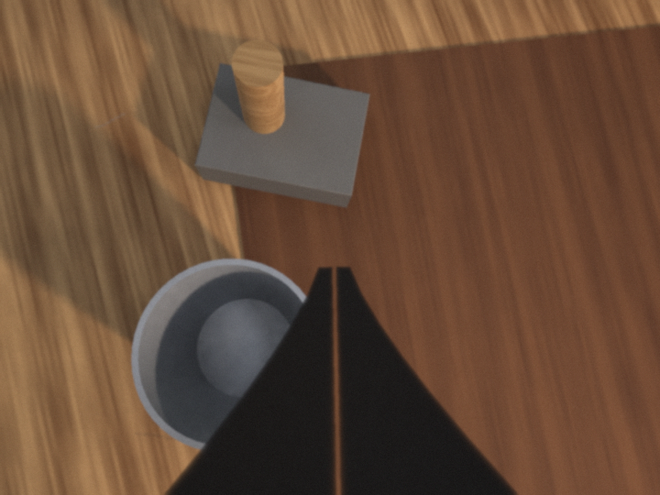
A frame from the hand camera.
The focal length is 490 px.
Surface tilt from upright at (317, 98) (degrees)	90
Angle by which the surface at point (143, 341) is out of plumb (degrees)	2
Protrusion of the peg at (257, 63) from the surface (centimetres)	4
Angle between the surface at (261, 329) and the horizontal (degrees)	0
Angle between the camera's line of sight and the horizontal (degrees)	79
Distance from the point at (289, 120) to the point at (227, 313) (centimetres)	8
